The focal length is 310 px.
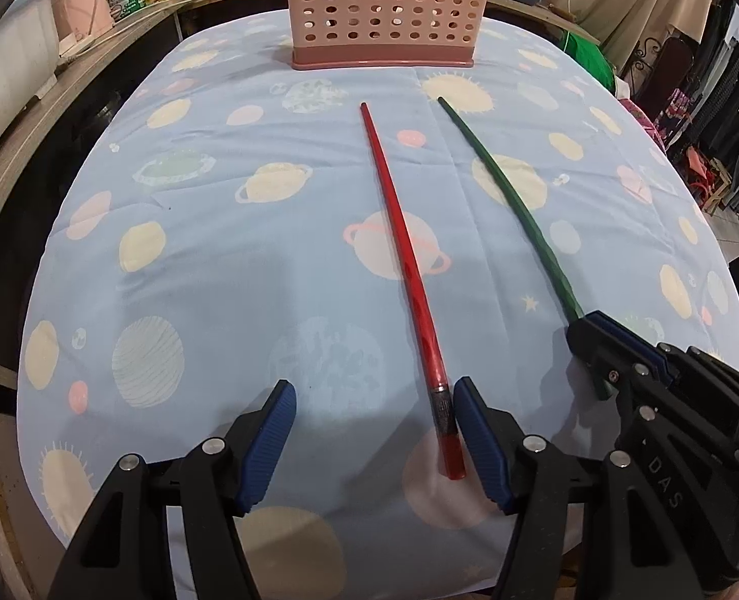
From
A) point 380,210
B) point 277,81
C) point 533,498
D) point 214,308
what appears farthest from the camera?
point 277,81

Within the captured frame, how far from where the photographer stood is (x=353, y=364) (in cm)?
13.0

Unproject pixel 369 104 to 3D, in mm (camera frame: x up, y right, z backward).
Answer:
(147, -1, -203)

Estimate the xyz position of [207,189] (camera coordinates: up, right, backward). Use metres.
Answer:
(0.068, -0.099, -0.165)

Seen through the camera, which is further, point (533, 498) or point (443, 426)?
point (443, 426)

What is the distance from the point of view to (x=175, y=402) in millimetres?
118

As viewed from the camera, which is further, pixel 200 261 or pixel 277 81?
pixel 277 81

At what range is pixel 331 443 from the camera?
0.117 metres

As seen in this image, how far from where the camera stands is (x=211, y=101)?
20.8 cm

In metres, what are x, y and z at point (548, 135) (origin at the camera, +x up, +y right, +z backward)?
(0.139, 0.151, -0.206)

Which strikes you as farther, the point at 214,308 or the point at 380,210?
the point at 380,210

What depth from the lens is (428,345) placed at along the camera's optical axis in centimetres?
13.2

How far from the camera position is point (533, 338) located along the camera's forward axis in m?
0.137

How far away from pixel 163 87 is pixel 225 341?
12.48 inches

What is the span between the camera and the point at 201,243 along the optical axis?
0.150 meters

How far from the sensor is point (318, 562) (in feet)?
0.310

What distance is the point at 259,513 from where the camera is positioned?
4.01 inches

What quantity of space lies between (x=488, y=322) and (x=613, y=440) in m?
0.100

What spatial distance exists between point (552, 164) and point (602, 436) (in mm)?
189

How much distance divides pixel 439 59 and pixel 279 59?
0.162 metres

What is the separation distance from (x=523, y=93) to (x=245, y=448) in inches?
13.59

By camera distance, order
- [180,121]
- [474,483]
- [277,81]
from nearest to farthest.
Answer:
1. [474,483]
2. [180,121]
3. [277,81]

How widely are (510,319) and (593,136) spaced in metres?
0.239
